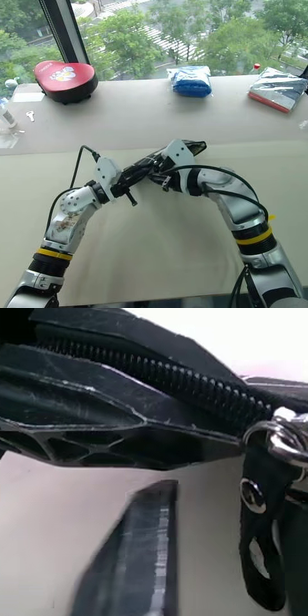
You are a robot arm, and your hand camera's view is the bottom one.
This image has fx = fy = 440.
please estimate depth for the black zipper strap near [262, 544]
Approximately 87 mm.

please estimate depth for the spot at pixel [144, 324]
Approximately 89 mm.

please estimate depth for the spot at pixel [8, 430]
Approximately 96 mm.

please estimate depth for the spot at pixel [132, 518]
Approximately 77 mm.

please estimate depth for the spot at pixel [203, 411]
Approximately 83 mm.

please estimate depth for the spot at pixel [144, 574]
Approximately 64 mm.

